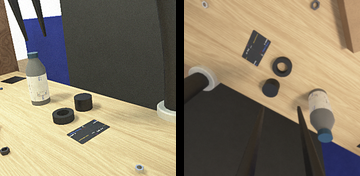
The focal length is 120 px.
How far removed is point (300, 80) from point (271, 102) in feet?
0.447

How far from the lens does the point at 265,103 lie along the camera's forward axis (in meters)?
0.426

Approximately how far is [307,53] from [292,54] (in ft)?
0.134

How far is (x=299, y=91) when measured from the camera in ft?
1.209

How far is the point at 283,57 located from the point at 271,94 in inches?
4.57

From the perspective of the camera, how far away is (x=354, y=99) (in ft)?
1.113

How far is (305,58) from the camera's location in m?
0.311

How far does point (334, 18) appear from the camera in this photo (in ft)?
0.824

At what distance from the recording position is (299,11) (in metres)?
0.261

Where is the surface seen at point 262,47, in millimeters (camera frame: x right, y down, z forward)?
(-25, -110, 323)

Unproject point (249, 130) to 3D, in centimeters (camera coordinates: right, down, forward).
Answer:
(-13.2, 25.4, 72.0)

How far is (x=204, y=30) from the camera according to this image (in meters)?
0.336

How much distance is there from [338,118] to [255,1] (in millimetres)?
422

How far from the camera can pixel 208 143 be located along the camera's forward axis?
0.580 metres

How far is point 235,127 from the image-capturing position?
0.693 meters

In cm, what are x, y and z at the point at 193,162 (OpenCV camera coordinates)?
(-32.2, 30.4, 50.7)

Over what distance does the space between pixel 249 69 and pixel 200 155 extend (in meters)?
0.453

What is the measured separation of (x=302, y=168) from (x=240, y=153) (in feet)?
1.254
